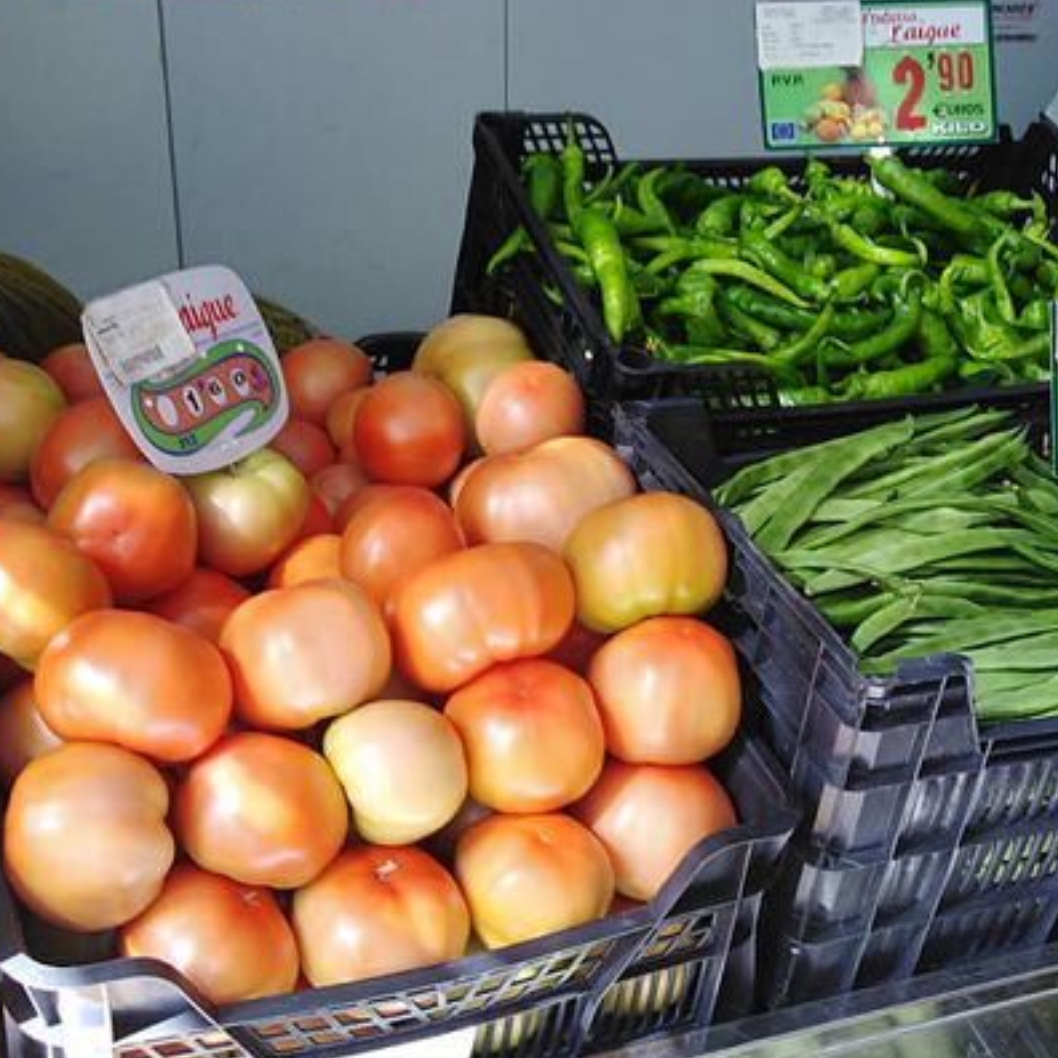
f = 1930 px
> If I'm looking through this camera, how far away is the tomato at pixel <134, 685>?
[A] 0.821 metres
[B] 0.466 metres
A
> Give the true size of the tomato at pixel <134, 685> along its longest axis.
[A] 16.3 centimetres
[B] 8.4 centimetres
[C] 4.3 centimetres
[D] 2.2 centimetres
B
